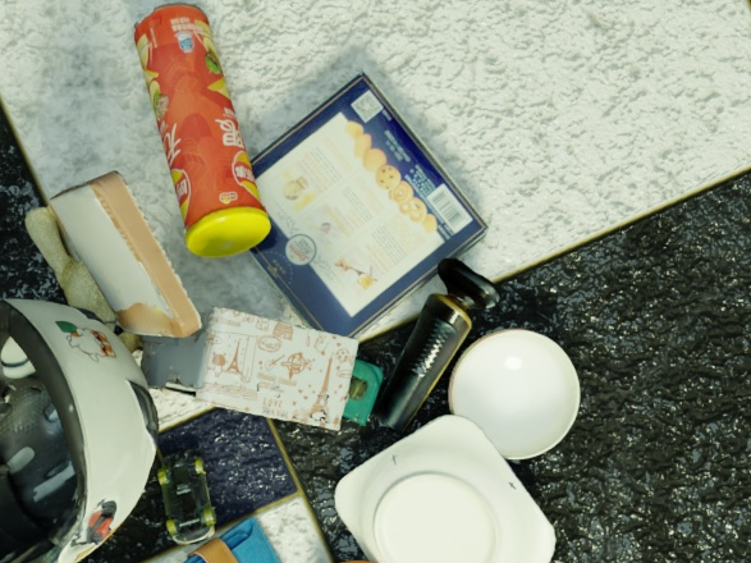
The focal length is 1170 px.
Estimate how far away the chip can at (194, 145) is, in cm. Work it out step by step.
Edges: (158, 7), (234, 253)
Physical span across the line of sight ~ 22.0 cm
Span in the image = sqrt((234 - 158)**2 + (253 - 7)**2) = 257 px
Depth = focal length * physical span / span in the image = 1170 * 22.0 / 257 = 100.2 cm
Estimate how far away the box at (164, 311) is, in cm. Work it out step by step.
Edges: (50, 207), (343, 414)
Physical span across the line of sight ~ 29.0 cm
Span in the image = sqrt((343 - 50)**2 + (414 - 207)**2) = 359 px
Depth = focal length * physical span / span in the image = 1170 * 29.0 / 359 = 94.5 cm
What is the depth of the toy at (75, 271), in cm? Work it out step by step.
Edges: (34, 208), (130, 350)
Physical span across the line of sight ~ 15.2 cm
Span in the image = sqrt((130 - 34)**2 + (350 - 208)**2) = 171 px
Depth = focal length * physical span / span in the image = 1170 * 15.2 / 171 = 104.0 cm
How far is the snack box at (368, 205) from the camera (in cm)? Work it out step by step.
Edges: (284, 134), (411, 291)
Physical span across the line of sight ~ 18.0 cm
Span in the image = sqrt((411 - 284)**2 + (291 - 134)**2) = 202 px
Depth = focal length * physical span / span in the image = 1170 * 18.0 / 202 = 104.3 cm
